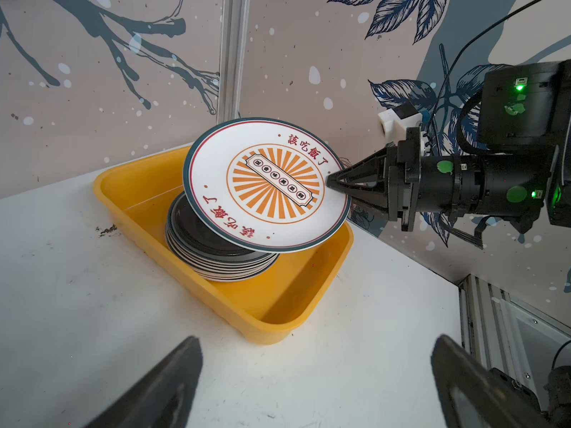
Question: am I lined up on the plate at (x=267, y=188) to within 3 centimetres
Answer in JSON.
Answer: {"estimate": false}

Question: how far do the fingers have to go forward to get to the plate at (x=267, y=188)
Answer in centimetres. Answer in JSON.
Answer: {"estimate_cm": 19.0}

